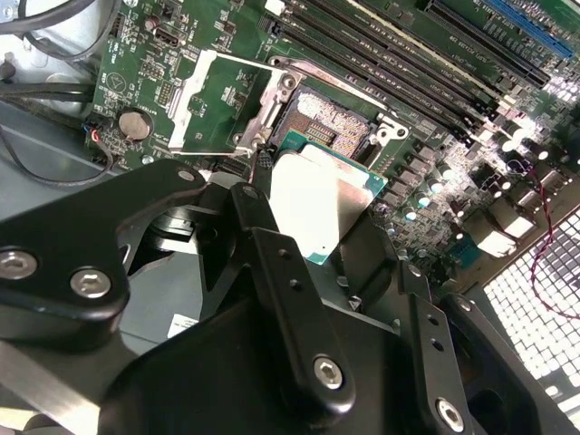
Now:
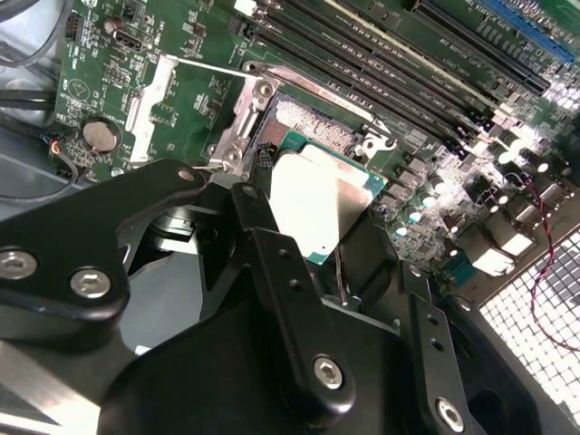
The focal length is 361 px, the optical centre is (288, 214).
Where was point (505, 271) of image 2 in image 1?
[507, 252]
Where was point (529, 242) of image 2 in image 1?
[530, 225]
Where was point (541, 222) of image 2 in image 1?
[541, 206]
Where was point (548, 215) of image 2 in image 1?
[548, 199]
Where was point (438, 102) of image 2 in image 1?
[446, 94]
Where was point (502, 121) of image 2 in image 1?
[506, 112]
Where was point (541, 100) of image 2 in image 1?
[542, 92]
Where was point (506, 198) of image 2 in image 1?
[508, 184]
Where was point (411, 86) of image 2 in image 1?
[423, 79]
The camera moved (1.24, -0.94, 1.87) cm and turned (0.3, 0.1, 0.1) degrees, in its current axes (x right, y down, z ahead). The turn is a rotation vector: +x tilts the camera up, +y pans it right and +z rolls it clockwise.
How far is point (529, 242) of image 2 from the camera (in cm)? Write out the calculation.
Match in image 1: (530, 225)
Lens distortion: small
Without the rotation = (530, 225) rotated by (-0.3, -0.1, -0.1) degrees = (529, 226)
Shift in y = 226 − 242 = -16 px
Pixels from centre = 226 − 214 = 12 px
Depth = (focal length × move down − pixels from centre × move ahead) ÷ shift = (361 × (-0.94) − 12 × 1.87) ÷ (-16) = (-339.34 − 22.44) ÷ (-16) = -361.78 ÷ (-16) = 22.6 cm
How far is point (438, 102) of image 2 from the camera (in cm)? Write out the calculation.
Match in image 1: (446, 94)
Lens distortion: small
Without the rotation = (446, 94) rotated by (-0.3, -0.1, -0.1) degrees = (445, 96)
Shift in x = 445 − 438 = 7 px, too small to triangulate
Estimated depth ≈ 20.6 cm
